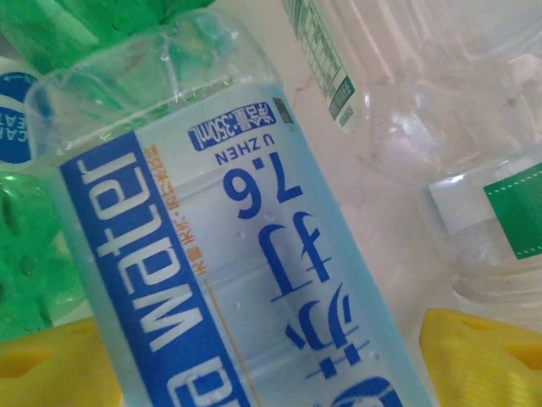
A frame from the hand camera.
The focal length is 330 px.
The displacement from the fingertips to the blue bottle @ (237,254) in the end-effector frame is 0.7 cm to the left, 4.2 cm up and 2.5 cm back.
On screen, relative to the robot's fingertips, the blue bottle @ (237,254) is higher.
